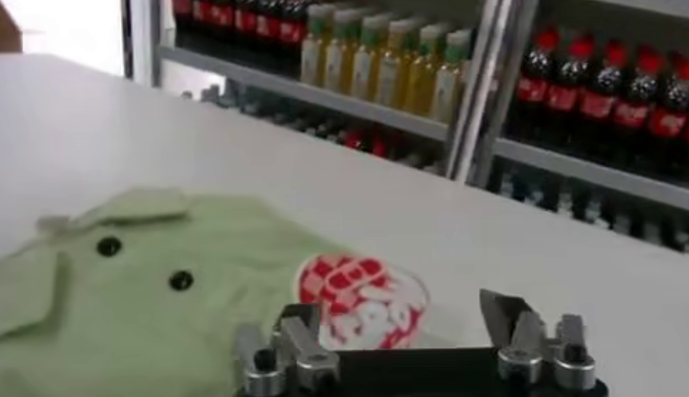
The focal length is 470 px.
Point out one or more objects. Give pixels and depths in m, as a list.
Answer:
- green polo shirt (117, 323): 0.314 m

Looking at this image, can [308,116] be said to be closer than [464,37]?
No

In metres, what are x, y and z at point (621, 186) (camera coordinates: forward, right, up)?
(0.956, 0.593, 0.026)

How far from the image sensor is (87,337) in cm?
30.1

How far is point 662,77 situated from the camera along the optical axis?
0.93 meters

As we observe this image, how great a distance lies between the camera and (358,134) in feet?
4.28

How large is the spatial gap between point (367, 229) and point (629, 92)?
77.5cm

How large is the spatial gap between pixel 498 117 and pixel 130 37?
3.377 feet

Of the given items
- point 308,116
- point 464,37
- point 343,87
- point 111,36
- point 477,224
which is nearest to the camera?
point 477,224

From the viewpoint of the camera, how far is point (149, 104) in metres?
0.69

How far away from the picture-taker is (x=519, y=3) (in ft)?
3.04

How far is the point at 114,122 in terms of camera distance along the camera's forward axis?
2.041 feet

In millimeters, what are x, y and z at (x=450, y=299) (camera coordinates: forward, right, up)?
(377, 86, -82)

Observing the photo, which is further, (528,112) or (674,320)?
(528,112)

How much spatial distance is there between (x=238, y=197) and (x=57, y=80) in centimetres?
44.6

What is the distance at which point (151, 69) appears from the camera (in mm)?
2343

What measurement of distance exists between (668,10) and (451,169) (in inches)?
20.45

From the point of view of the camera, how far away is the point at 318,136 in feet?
4.56
